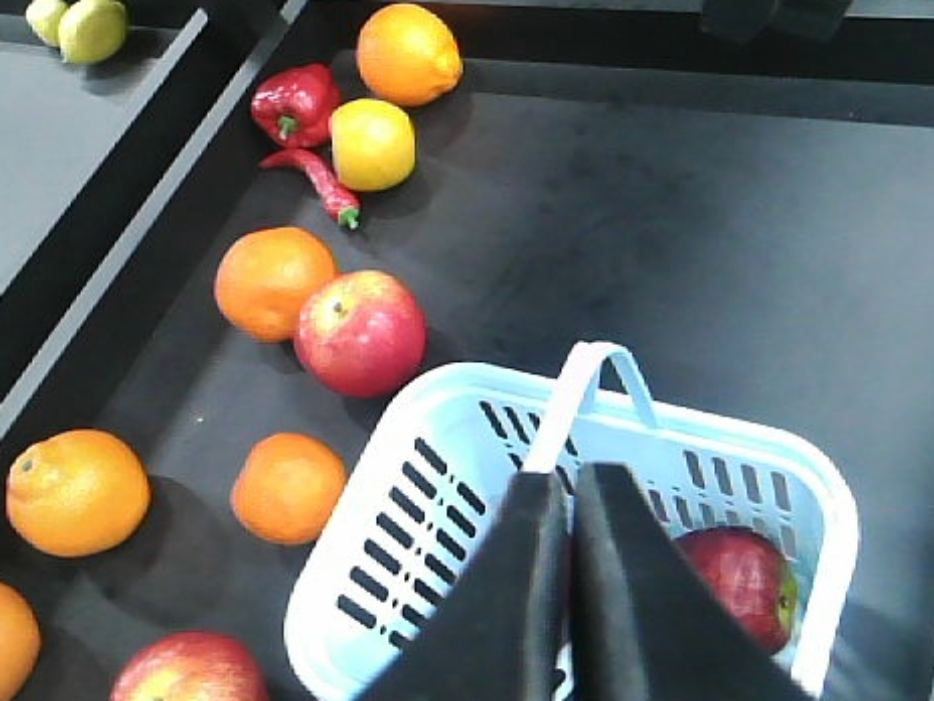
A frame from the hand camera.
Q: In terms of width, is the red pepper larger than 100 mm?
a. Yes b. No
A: b
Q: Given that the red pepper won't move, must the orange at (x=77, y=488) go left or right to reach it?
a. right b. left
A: a
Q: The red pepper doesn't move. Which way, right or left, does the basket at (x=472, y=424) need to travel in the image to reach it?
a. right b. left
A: b
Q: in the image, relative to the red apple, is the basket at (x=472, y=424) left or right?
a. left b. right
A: b
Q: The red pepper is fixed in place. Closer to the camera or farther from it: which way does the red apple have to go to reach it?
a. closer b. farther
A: b
